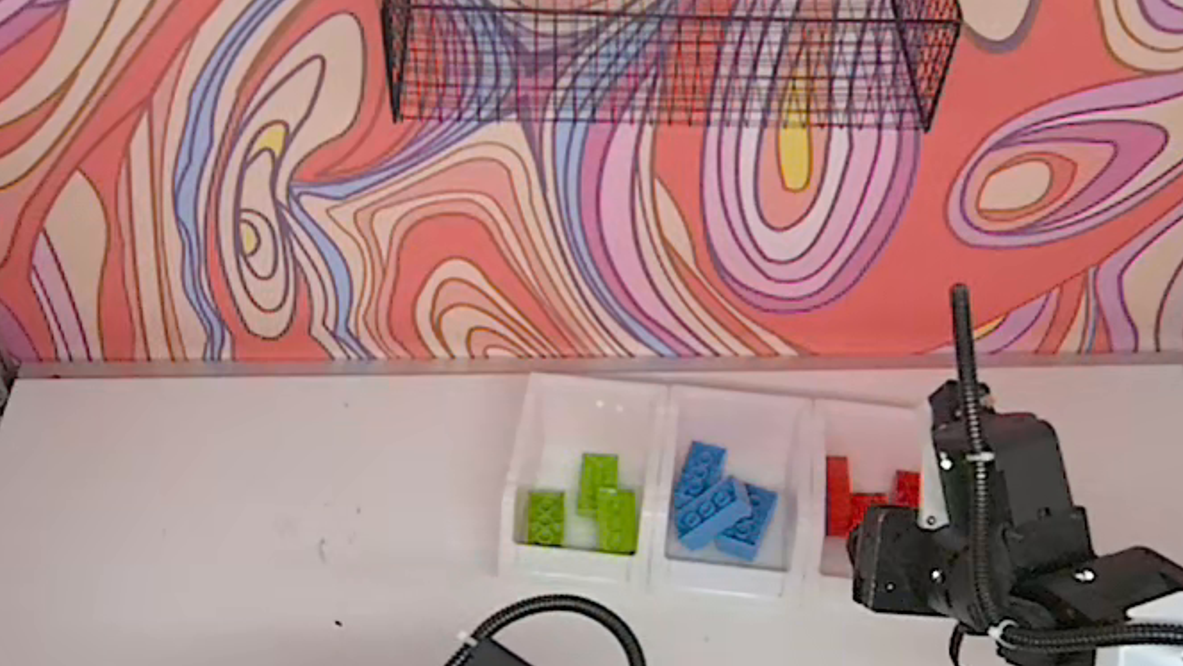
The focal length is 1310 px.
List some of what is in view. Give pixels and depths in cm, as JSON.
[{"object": "green lego", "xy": [616, 513], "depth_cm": 111.2}, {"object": "green lego", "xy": [605, 499], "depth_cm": 111.8}]
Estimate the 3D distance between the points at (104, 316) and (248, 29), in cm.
34.3
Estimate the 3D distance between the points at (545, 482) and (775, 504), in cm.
20.0
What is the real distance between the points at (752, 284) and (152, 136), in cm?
54.6
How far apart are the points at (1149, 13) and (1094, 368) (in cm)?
36.5
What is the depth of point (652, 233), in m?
1.19
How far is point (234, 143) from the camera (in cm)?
110.4
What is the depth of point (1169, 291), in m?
1.24
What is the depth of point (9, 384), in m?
1.24
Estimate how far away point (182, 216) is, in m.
1.16
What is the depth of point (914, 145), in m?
1.12
